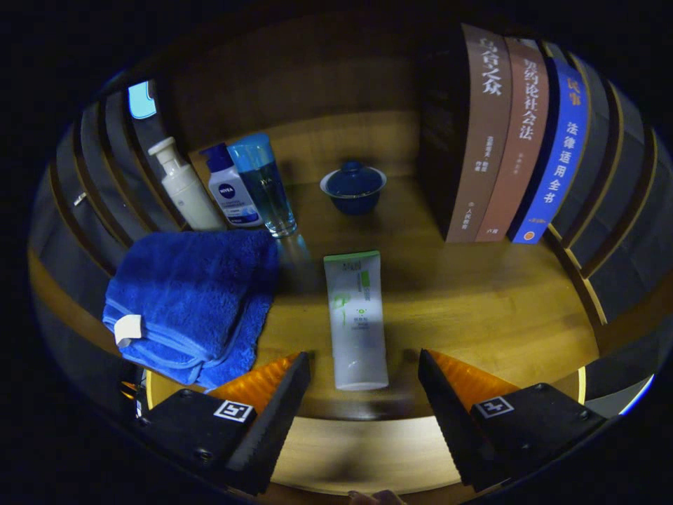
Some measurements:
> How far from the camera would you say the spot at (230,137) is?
0.292 metres
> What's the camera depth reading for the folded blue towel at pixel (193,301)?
0.148 metres
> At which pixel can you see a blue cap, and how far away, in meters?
(217,159), 0.220 metres
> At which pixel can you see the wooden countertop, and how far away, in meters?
(484,309), 0.163 metres
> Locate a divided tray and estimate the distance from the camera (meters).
I can't answer that: there isn't a divided tray in the photo.
